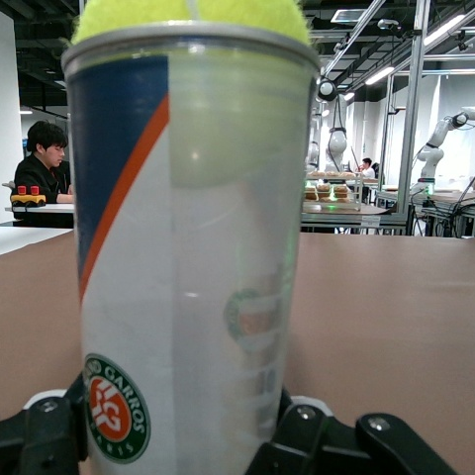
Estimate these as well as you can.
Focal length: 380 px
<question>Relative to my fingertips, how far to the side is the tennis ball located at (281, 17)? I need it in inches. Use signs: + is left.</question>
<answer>-1.0</answer>
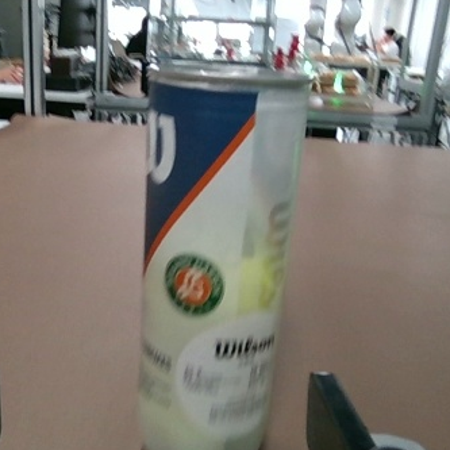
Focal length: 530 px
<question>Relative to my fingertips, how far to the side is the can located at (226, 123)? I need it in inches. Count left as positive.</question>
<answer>-1.0</answer>
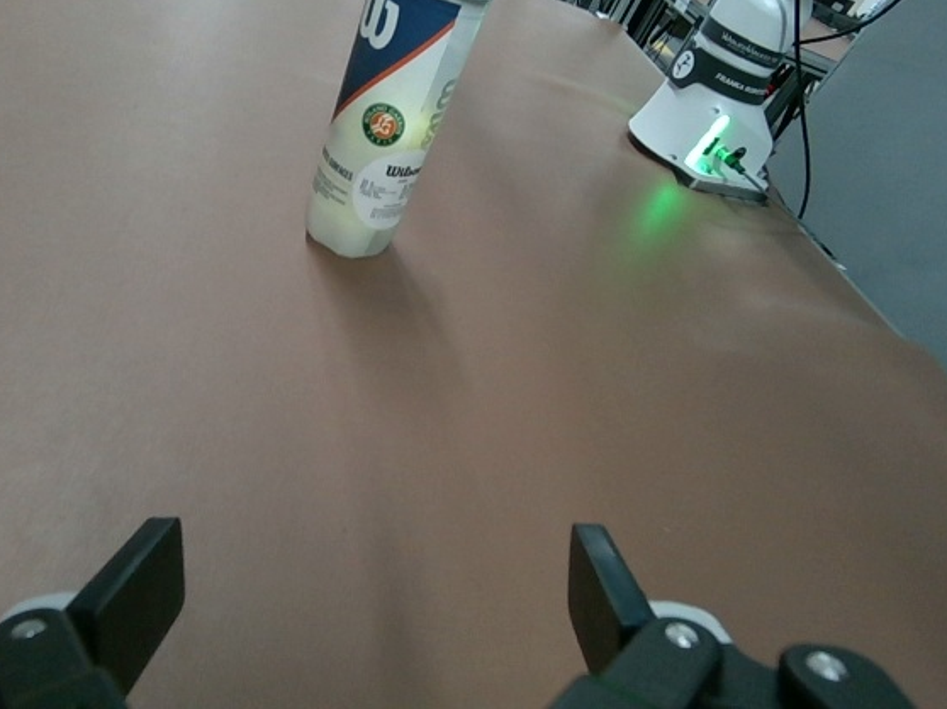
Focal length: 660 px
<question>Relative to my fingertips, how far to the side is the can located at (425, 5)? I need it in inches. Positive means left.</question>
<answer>-0.6</answer>
